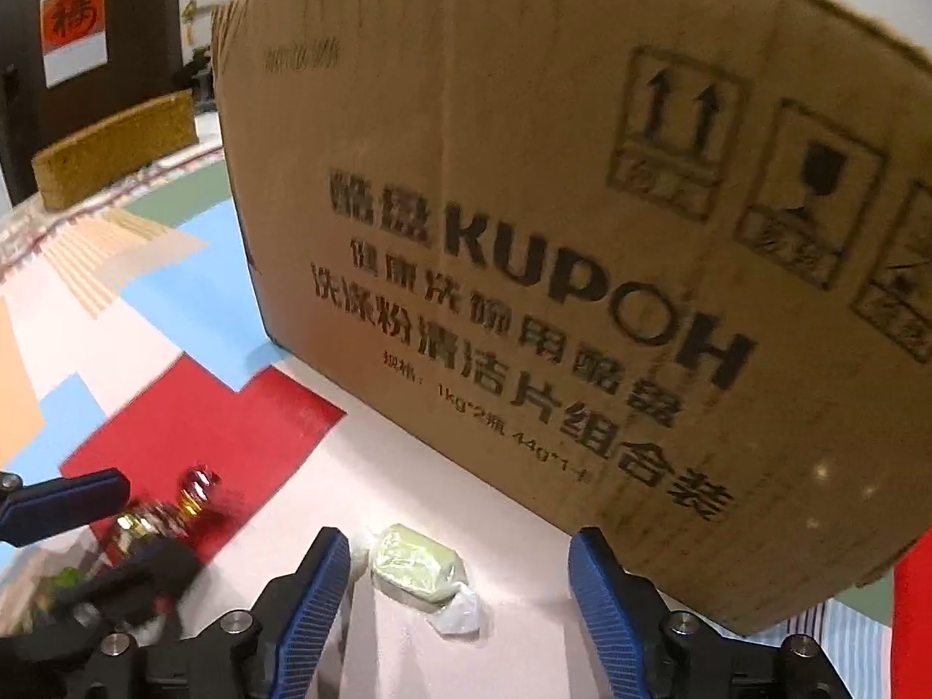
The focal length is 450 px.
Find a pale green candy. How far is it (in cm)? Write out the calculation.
Position in the image: (410, 560)
Endpoints: (376, 542), (457, 586)
Apparent size = sqrt((457 - 376)^2 + (586 - 542)^2) = 92 px
Actual size: about 2.7 cm
Depth = focal length * actual size / apparent size = 450 * 2.7 / 92 = 13.2 cm
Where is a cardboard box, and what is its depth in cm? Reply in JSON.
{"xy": [646, 229], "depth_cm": 6.2}
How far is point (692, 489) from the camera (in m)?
0.090
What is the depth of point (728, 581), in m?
0.100
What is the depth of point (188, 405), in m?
0.167
